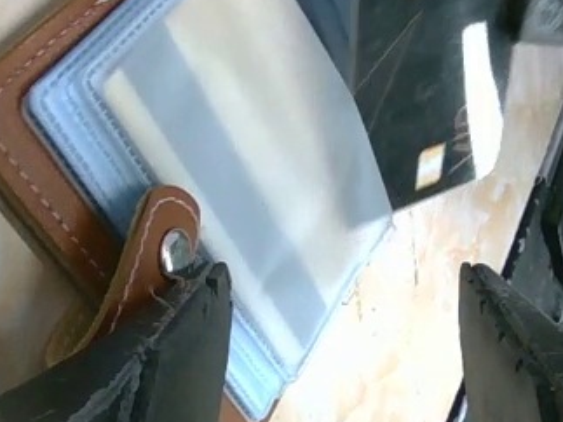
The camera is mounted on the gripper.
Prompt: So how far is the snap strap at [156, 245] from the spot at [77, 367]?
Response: 0.04 m

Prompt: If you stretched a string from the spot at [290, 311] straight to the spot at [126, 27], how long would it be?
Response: 0.07 m

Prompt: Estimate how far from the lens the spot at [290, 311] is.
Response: 0.17 m

